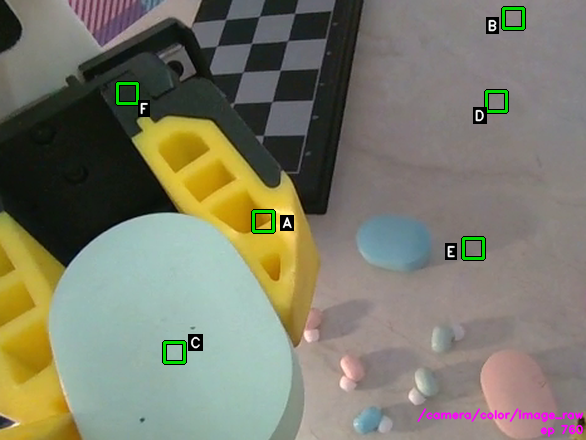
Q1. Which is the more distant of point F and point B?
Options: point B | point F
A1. point B

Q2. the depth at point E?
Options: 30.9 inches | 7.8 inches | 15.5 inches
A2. 15.5 inches

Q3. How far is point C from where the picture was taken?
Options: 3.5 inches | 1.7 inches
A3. 3.5 inches

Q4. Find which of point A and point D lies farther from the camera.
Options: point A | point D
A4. point D

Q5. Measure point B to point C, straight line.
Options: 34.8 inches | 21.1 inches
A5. 21.1 inches

